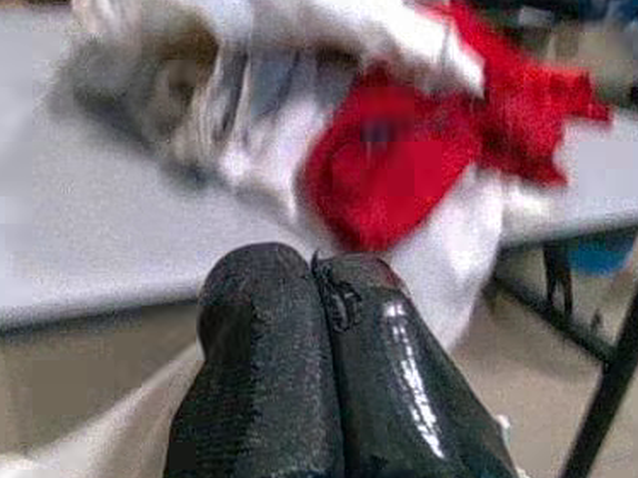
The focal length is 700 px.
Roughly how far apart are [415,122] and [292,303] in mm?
423

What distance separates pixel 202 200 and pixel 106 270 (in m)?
0.10

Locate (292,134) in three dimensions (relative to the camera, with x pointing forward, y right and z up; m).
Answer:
(0.484, -0.019, 0.073)

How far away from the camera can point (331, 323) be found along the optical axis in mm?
75

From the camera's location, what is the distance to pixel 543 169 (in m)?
0.56

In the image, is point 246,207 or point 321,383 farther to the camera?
point 246,207

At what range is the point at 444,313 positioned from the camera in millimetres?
451

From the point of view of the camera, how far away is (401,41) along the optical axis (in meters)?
0.48

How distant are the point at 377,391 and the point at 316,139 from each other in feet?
1.34

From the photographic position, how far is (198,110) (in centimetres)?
47.2

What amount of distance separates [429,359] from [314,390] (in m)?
0.01

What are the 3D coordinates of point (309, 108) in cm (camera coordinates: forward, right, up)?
(49.5, -0.7, 9.3)

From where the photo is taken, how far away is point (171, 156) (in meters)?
0.51

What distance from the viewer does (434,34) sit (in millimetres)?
489

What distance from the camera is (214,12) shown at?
0.43 metres

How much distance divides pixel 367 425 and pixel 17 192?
0.43 meters

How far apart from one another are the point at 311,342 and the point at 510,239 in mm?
460

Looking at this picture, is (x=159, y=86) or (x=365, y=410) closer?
(x=365, y=410)

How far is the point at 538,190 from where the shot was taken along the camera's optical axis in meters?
0.56

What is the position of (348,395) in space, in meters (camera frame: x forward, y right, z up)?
(0.066, 0.003, -0.015)

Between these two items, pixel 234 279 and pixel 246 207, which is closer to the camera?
pixel 234 279
